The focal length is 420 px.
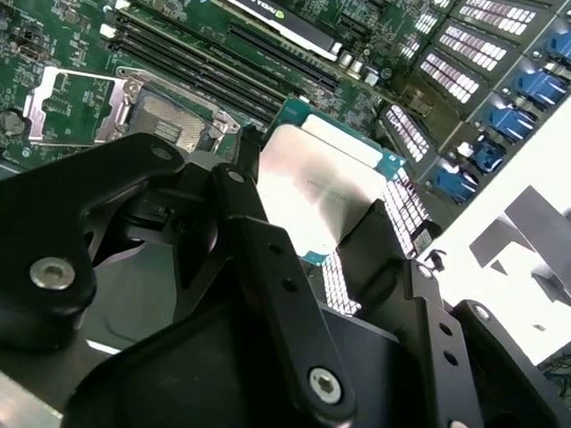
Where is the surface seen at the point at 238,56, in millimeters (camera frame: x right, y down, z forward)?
(-35, -115, 304)

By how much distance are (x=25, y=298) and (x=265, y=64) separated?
27.9 centimetres

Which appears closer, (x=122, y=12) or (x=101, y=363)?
(x=101, y=363)

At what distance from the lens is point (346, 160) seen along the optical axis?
147mm

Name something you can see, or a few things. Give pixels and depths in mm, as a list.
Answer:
- chip [325, 192]: 149 mm

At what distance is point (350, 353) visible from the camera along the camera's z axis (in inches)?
3.34

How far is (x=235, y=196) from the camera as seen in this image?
107 mm

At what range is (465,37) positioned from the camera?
10.36 inches

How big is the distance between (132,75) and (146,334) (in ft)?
0.617

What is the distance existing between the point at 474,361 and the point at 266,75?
0.833 ft

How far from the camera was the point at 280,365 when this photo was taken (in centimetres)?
6.6

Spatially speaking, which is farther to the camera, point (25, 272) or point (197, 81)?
point (197, 81)

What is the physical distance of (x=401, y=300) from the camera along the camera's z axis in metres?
0.113

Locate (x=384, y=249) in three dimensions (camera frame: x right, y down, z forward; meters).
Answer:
(0.032, 0.011, 0.135)

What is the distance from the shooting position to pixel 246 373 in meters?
0.070

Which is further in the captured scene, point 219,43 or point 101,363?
point 219,43

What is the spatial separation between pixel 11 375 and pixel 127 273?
25.6cm

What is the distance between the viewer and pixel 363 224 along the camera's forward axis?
14.8 cm
